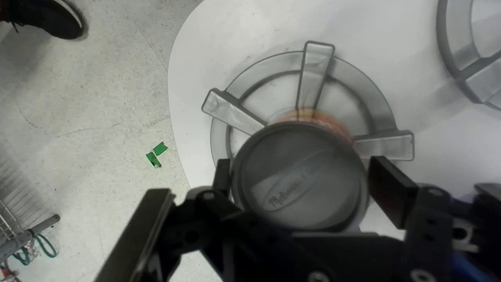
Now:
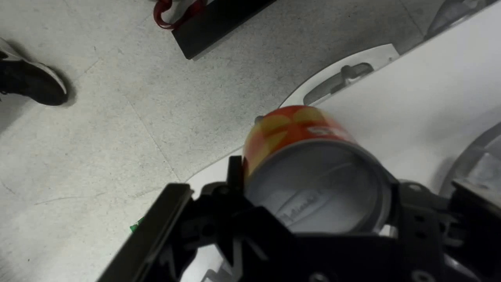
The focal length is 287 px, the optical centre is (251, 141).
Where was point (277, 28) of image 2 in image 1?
out of view
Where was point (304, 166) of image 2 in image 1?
moved
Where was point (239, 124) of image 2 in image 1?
hidden
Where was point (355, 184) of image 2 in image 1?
moved
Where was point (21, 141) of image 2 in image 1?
[38, 75]
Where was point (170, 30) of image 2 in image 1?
out of view
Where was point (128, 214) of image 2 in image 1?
[143, 143]
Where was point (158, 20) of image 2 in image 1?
out of view
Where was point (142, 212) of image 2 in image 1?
[156, 140]
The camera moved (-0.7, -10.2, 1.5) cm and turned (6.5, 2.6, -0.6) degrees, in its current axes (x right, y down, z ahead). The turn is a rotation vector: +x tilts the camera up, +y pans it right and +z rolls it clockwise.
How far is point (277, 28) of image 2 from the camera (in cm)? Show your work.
In image 1: out of view, so can't triangulate
Estimated depth: about 61.6 cm
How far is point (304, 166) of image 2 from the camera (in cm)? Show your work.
In image 1: it moved, so can't triangulate
Estimated depth: about 13.3 cm
